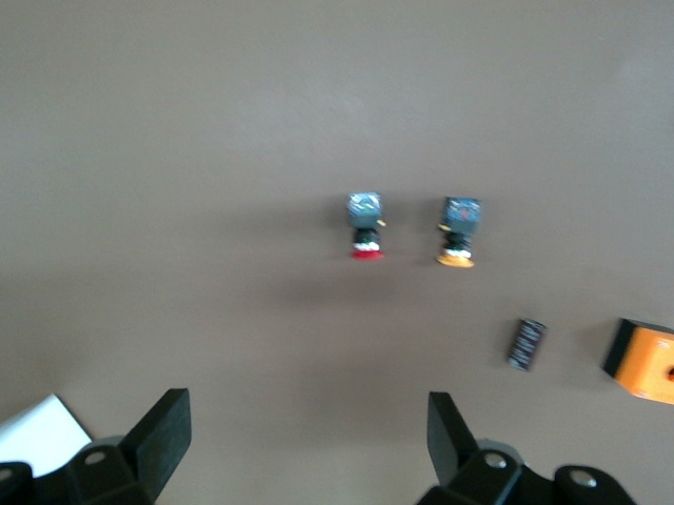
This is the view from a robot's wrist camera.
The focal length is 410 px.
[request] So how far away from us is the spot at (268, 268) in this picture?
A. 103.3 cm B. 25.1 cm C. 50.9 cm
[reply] C. 50.9 cm
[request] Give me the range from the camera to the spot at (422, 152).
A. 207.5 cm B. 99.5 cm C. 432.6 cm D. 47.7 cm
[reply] D. 47.7 cm
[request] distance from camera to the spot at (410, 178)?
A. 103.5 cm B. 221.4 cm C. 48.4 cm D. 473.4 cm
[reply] C. 48.4 cm
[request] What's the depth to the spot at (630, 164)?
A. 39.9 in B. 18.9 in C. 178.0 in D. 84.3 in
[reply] B. 18.9 in
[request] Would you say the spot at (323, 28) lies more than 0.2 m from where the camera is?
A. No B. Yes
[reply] B. Yes
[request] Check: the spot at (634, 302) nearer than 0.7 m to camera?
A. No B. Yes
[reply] B. Yes
